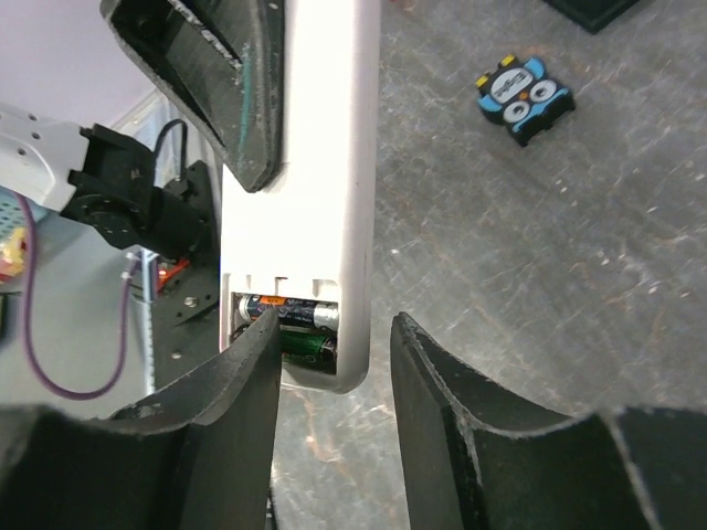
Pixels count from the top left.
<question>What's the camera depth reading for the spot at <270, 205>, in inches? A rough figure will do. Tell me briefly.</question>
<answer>Close to 6 inches.</answer>
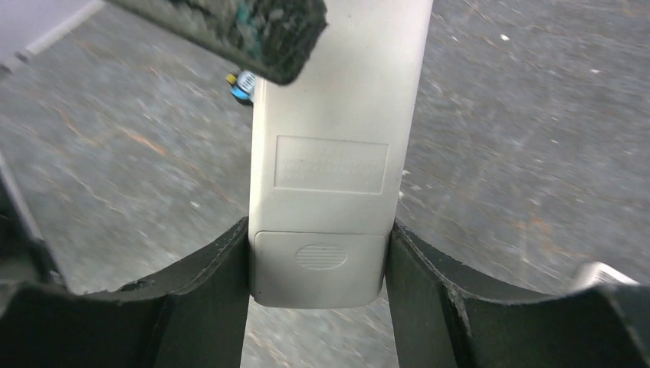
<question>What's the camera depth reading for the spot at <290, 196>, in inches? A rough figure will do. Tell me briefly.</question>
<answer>Close to 4 inches.</answer>
